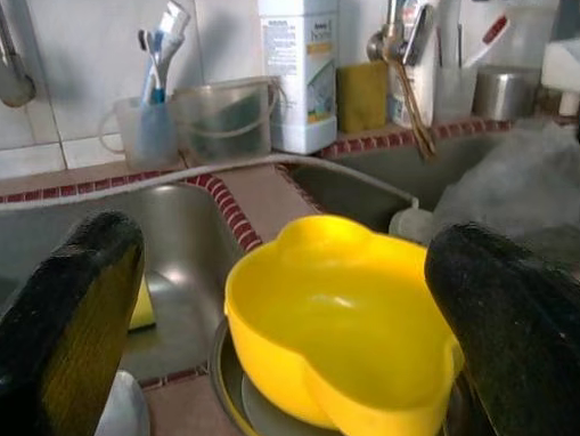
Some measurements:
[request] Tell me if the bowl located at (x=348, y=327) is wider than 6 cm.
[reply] yep
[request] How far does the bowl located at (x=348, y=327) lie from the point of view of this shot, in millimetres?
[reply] 242
